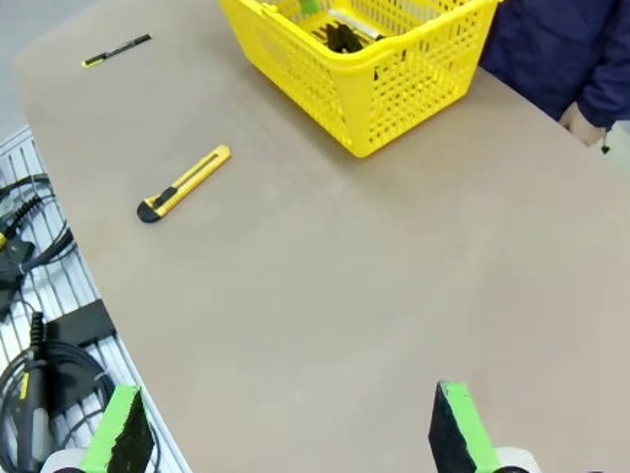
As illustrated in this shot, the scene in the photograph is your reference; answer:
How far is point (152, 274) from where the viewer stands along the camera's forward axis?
2.051ft

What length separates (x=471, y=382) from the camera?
47.4 cm

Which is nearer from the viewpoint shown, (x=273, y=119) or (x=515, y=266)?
(x=515, y=266)

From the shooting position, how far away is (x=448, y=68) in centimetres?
57.1

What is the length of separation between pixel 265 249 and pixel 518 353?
303 millimetres

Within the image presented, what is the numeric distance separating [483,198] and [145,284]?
411 millimetres

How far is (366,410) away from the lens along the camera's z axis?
0.488 meters

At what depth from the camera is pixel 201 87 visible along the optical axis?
2.589ft

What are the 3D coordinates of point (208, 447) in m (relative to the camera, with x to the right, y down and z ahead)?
(-0.105, 0.214, 0.498)

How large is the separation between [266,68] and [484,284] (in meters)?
0.404

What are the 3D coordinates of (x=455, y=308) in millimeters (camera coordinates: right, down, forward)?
(143, 72, 518)

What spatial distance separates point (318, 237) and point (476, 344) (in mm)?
214

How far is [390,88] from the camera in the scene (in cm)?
53.6

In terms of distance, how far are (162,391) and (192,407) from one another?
0.042 metres

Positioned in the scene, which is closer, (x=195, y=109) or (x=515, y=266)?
(x=515, y=266)

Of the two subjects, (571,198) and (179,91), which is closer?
(571,198)

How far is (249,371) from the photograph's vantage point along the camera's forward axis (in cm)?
53.4

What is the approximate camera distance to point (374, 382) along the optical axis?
19.67 inches

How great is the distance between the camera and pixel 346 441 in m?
0.476

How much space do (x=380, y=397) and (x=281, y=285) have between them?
0.169m

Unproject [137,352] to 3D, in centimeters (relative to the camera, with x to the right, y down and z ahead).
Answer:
(-20.1, 13.3, 57.0)
